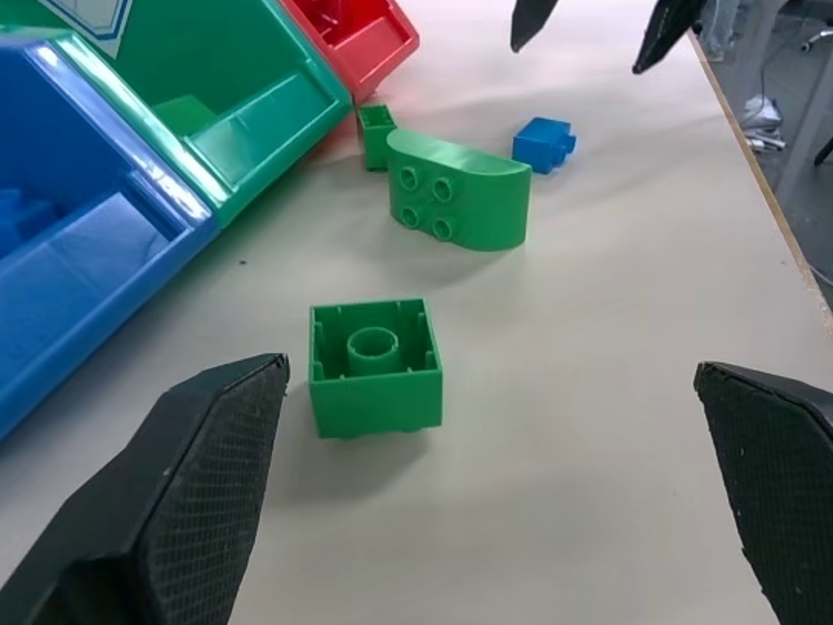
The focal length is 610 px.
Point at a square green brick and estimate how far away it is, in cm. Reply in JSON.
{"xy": [375, 366], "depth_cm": 15.0}
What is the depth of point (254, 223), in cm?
24.7
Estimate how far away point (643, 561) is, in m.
0.130
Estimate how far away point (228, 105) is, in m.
0.284
